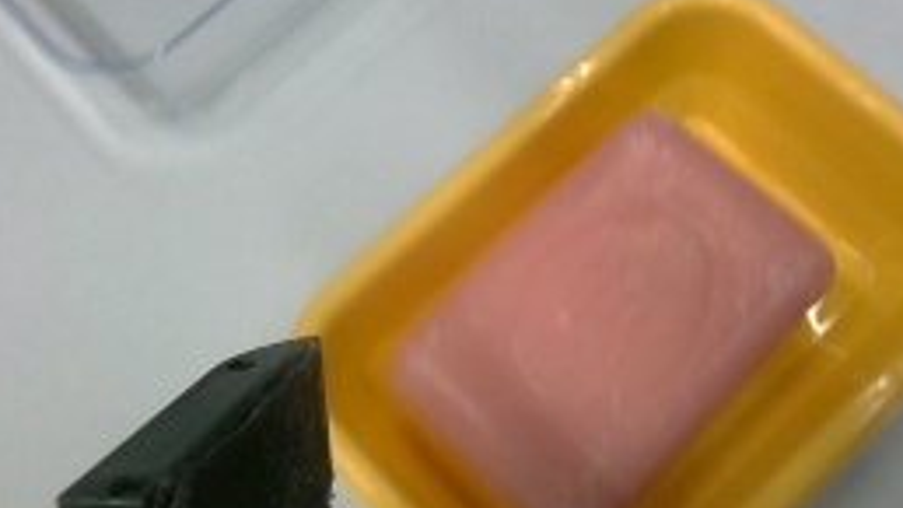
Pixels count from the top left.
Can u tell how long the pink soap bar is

73 millimeters

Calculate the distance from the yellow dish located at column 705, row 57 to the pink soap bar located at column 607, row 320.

70 millimeters

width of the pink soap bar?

50 millimeters

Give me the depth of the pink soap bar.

138 millimeters

